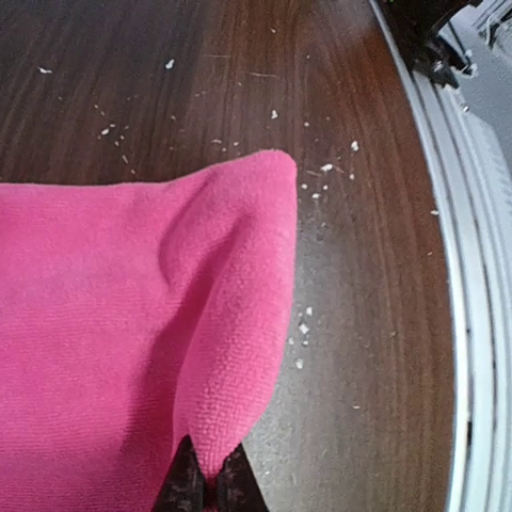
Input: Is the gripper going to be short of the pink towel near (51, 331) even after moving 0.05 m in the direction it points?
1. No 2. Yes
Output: 1
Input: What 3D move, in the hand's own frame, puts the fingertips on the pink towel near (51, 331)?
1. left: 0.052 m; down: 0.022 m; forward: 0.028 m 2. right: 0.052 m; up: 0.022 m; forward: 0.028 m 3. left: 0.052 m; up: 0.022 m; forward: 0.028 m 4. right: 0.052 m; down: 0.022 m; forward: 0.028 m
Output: 3
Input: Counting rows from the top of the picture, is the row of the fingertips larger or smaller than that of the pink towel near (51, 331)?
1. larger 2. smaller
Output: 1
